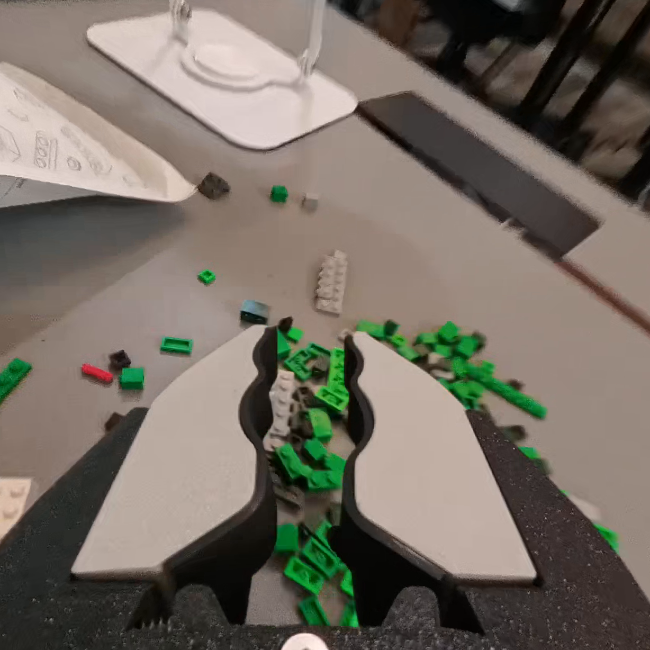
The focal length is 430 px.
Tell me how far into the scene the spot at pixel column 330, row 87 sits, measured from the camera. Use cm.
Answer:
46.2 centimetres
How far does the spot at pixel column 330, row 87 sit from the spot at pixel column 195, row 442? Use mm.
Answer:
463 millimetres
